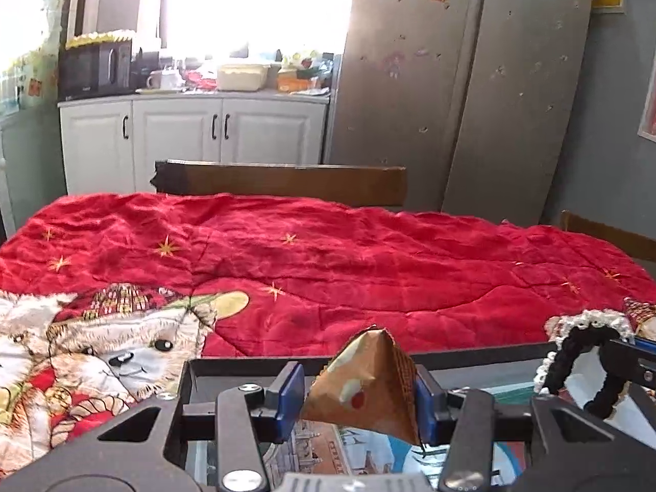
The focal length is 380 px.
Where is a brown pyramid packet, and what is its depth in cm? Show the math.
Location: (364, 387)
Endpoints: (360, 427), (383, 330)
Size in pixels = √((383 − 360)² + (427 − 330)²) = 100 px
True size ≈ 3.7 cm
Distance = focal length × true size ÷ size in pixels = 380 × 3.7 ÷ 100 = 14.1 cm
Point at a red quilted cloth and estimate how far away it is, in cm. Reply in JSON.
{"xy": [264, 276], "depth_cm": 35.2}
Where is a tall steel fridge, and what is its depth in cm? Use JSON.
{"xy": [460, 67], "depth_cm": 112.6}
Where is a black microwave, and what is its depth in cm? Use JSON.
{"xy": [94, 69], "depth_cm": 126.1}
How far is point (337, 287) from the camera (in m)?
0.351
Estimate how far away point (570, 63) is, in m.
1.117
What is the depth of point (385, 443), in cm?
21.0
